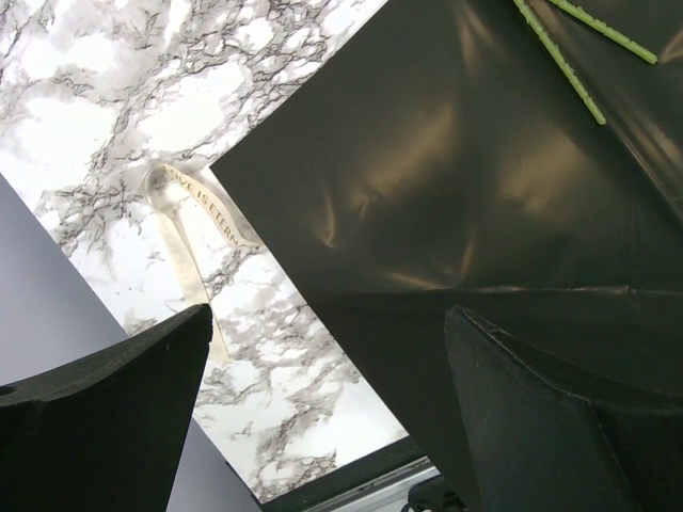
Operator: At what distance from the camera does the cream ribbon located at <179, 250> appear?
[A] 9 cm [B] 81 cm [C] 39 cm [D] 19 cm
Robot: C
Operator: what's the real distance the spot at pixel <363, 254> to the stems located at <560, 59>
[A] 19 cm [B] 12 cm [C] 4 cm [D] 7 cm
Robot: A
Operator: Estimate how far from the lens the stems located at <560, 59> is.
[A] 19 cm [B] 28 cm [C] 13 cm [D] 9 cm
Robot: B
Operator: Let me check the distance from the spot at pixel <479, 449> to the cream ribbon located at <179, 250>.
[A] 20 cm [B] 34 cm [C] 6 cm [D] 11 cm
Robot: B
